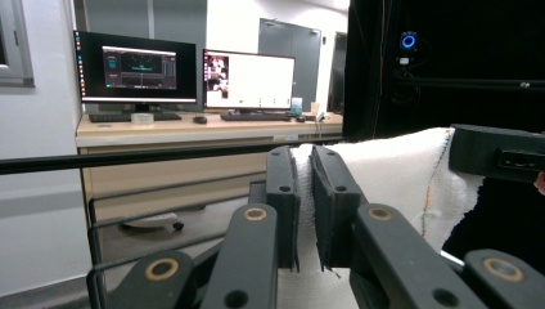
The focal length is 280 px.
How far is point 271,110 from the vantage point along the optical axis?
1.923 meters

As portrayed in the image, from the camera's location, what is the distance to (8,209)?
3.496 feet

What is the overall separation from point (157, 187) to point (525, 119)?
1.578m

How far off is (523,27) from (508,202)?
692mm

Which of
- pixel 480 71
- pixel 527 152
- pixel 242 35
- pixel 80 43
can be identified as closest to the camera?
pixel 527 152

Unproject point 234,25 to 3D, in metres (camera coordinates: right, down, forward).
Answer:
(-0.591, -1.994, 4.282)

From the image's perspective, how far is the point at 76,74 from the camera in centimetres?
139.6

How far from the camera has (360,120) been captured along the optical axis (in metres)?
1.537

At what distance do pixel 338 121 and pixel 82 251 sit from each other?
62.41 inches

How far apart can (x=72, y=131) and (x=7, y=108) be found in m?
0.201

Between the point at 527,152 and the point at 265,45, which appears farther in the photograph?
the point at 265,45

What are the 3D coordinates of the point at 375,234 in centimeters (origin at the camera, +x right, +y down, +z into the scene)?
(2.3, 1.8, 6.1)

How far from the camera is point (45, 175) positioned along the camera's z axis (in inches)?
43.36

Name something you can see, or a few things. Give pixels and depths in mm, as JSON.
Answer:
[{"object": "cloth", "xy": [386, 174], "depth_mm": 127}]

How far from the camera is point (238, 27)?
4.322m

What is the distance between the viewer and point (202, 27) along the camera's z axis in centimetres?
185.8

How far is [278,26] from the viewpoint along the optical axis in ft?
15.469

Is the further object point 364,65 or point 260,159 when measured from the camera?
point 260,159
